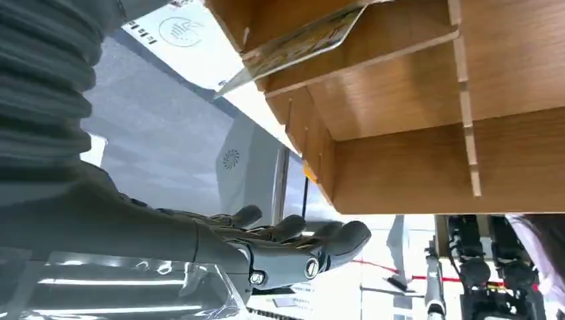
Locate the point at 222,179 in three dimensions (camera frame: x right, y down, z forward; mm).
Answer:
(-262, 73, 1241)

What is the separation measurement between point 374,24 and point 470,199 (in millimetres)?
121

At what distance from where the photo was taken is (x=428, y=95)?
0.19m

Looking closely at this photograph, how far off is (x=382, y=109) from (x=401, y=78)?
2.8 centimetres

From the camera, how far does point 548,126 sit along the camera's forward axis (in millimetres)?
169

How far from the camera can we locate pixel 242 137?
49.21 inches

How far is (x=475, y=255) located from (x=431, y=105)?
1765 mm

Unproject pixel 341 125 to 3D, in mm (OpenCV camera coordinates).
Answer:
(46, -29, 228)

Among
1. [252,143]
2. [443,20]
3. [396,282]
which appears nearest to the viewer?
[443,20]

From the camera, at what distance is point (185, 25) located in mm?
205

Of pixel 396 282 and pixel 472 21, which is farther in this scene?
pixel 396 282

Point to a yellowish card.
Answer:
(300, 40)

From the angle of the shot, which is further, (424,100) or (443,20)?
(424,100)

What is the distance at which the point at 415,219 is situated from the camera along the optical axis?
14.192 feet

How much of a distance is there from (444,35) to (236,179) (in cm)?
111.3

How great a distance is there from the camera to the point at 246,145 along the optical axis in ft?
4.01

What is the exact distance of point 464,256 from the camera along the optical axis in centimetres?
159.4

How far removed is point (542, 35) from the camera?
0.473 ft
